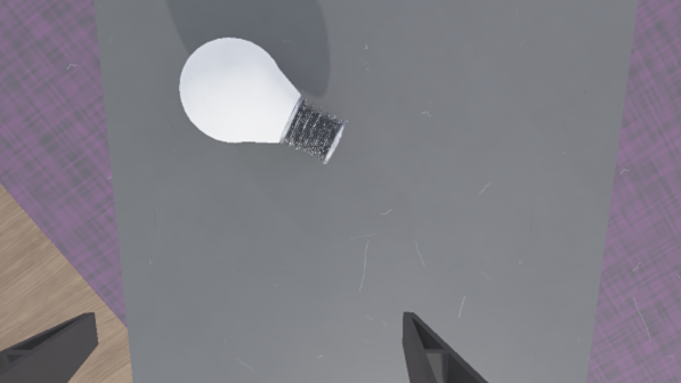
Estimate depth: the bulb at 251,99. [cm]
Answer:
20.5
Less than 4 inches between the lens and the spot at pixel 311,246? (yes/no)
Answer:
no
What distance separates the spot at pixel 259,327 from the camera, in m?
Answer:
0.279
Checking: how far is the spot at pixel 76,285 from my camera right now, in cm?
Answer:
102.9
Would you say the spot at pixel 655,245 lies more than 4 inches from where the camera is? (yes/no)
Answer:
yes
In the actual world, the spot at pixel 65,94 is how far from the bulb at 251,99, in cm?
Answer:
11.7
